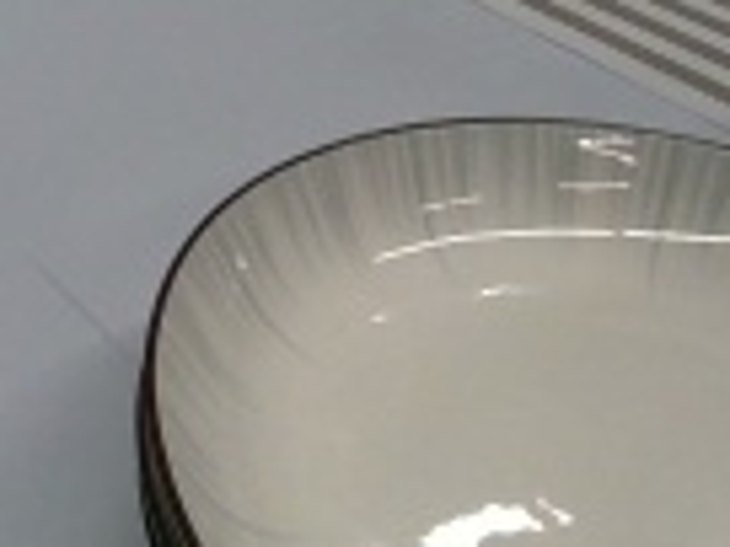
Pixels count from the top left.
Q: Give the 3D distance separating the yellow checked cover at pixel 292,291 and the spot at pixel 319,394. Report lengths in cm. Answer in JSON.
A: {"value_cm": null}
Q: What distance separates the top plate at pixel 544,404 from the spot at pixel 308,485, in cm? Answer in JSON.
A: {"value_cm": 5.9}
